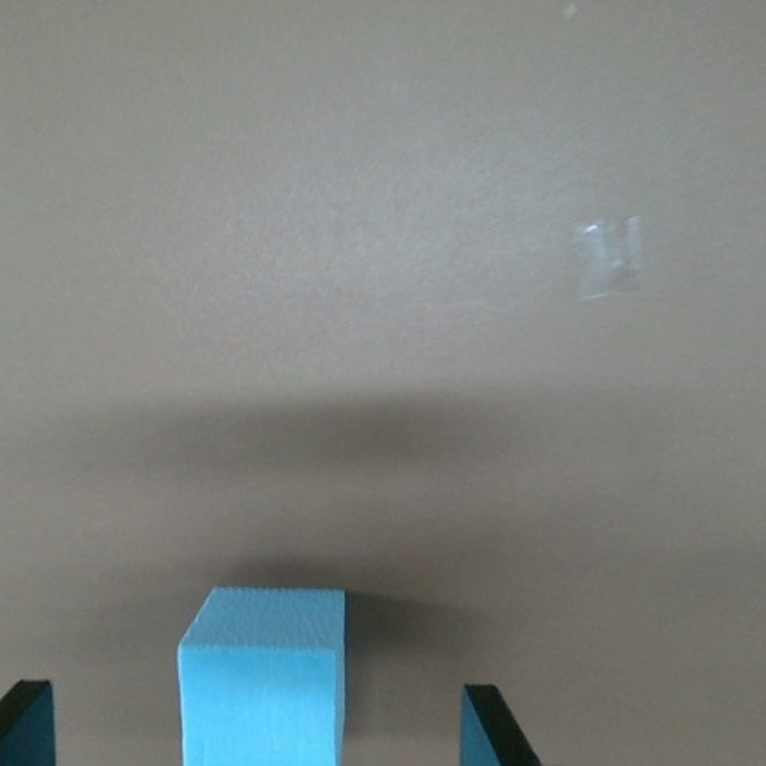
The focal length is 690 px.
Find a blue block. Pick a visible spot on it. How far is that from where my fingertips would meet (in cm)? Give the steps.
Where the fingertips would meet: pixel (260, 697), depth ≈ 16.4 cm
Blue block: pixel (259, 650), depth ≈ 24.6 cm
Ahead = object depth - fingertip depth = 24.6 - 16.4 = 8.2 cm
Right of the fingertips ≈ -0.5 cm
Down from the fingertips ≈ 1.4 cm
Distance = √(ahead² + right² + down²) = √(8.2² + (-0.5)² + 1.4²) = 8.3 cm
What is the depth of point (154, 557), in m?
0.311
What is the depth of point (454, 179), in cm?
26.6
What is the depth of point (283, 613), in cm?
27.9
